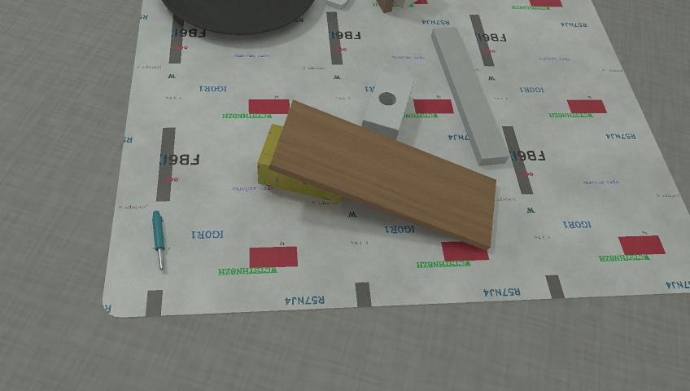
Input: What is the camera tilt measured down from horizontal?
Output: 56 deg
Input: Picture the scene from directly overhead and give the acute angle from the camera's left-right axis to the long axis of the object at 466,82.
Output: 79 deg
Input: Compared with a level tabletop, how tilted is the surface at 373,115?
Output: 0 deg
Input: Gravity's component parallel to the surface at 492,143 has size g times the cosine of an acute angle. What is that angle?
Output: 90 deg
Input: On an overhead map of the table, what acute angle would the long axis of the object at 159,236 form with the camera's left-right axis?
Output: 76 deg
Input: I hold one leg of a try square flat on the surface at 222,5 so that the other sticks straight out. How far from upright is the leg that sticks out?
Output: 0 deg
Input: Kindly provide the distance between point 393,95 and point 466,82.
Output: 8.4cm
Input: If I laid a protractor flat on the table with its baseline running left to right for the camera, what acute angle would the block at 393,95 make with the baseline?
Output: 74 deg
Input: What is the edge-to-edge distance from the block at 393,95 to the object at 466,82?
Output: 4.3cm
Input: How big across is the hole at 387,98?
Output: 1.6cm
